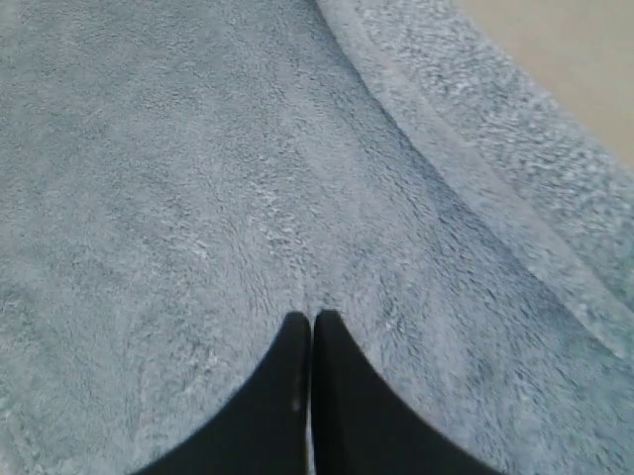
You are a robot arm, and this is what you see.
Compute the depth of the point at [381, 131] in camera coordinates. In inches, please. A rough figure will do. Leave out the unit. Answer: 8
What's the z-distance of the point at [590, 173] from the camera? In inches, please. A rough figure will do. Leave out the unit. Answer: 7
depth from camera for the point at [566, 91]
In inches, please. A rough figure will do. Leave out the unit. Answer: 8
